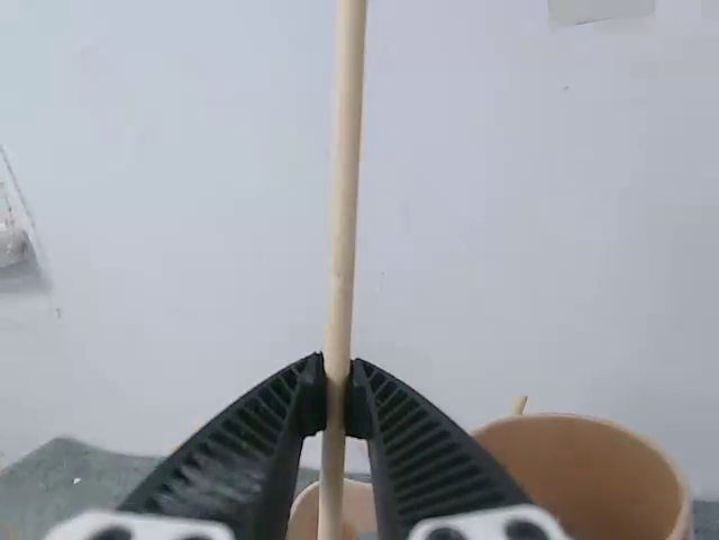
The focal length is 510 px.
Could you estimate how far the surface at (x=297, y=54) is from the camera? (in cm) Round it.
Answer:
Roughly 37 cm.
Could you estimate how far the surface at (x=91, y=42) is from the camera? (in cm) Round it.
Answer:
Roughly 43 cm.
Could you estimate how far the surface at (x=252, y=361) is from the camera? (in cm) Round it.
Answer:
Roughly 50 cm.
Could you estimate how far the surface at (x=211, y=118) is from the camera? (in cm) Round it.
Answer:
Roughly 42 cm.
